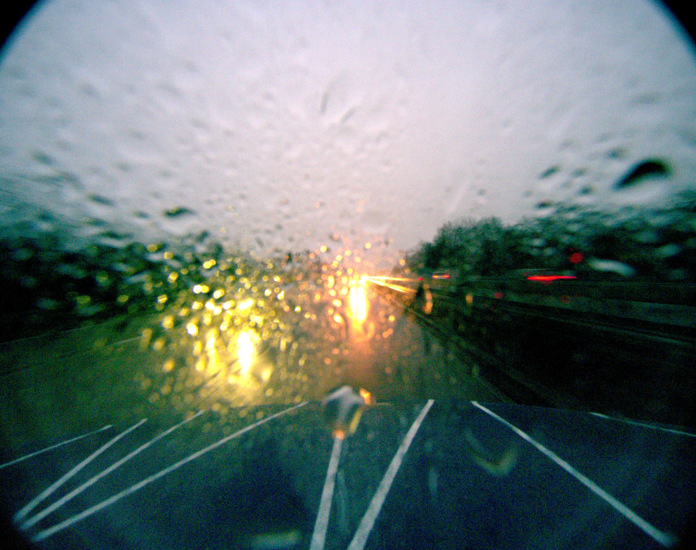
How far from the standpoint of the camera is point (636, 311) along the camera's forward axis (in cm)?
266

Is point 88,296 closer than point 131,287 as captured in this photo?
Yes

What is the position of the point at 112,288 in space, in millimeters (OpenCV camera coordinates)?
(-13856, 623, 14323)

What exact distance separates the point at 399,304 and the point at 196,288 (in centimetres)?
1659

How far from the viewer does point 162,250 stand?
20.0 meters

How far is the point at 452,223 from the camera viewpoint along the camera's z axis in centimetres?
7607

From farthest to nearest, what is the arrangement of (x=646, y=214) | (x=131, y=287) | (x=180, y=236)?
(x=646, y=214)
(x=180, y=236)
(x=131, y=287)

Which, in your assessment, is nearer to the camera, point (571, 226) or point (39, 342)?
point (39, 342)

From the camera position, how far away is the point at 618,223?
32862mm

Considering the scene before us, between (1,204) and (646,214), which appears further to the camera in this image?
(646,214)

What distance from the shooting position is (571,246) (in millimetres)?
36185

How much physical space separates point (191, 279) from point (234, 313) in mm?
13409

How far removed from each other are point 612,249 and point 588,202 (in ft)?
30.7

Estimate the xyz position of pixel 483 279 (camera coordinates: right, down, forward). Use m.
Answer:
(24.29, 0.35, 44.33)

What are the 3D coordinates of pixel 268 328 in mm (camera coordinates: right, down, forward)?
(-2700, 1694, 8132)

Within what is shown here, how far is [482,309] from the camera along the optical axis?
6306 mm

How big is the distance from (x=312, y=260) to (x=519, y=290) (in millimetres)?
69162

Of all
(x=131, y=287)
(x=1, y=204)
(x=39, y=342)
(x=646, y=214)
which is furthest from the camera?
(x=646, y=214)

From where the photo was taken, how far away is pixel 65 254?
12.2 metres

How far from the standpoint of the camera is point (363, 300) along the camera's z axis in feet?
51.6

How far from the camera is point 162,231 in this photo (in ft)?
65.8

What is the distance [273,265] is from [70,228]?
97.7 ft

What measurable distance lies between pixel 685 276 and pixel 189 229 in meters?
52.3
